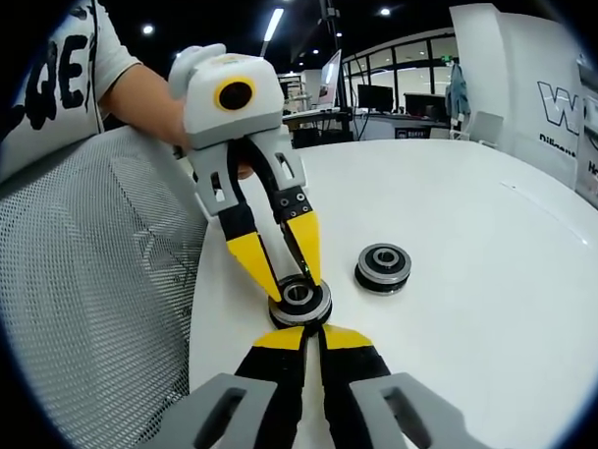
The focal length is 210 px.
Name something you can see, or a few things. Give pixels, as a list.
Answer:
- dark ring [321,306]

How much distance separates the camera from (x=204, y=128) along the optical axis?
0.338ft

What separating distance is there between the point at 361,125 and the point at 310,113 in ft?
5.921

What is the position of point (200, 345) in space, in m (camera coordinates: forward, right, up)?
(0.118, -0.071, -0.085)

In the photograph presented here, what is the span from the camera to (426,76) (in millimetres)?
2282

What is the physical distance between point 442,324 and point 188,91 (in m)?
0.215

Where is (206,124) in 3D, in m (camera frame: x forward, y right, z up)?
(0.102, -0.054, 0.058)

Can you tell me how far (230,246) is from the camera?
4.95 inches

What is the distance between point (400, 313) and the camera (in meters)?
0.123

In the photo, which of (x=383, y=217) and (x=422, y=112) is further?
(x=422, y=112)

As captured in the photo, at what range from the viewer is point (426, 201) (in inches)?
9.98

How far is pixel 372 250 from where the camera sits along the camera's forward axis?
0.526 feet

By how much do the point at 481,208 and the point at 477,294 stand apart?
0.183 m

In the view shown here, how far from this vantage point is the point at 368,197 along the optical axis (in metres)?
0.280

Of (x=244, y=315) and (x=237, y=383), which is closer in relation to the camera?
(x=237, y=383)

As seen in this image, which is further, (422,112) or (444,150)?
(422,112)

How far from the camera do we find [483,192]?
0.861ft

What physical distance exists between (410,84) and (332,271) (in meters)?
4.031
